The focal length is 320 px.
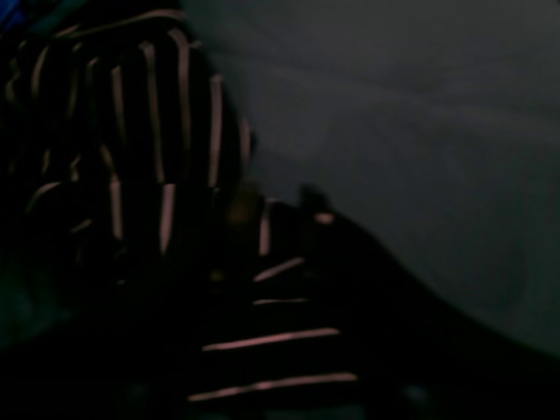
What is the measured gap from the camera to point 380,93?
0.824 feet

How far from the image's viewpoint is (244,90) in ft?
0.917

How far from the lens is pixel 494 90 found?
0.233 metres

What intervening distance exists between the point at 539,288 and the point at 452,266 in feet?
0.154

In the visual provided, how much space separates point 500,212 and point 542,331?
0.233ft

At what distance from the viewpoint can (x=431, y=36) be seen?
25.9 centimetres

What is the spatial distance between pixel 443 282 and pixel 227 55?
260mm

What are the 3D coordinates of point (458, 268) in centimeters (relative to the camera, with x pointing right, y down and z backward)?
(10.9, 3.6, -19.7)

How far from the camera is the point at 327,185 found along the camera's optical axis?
0.232 metres

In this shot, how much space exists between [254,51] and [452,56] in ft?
0.544

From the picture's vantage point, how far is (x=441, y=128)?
231mm

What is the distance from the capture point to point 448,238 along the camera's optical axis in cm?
20.4

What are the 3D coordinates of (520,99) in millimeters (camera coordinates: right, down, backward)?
(170, -78, -227)

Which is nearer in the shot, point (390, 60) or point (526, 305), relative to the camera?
point (526, 305)

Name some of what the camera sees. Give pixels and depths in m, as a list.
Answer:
- table (427,116): 0.236 m

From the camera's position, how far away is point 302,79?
27.1 centimetres
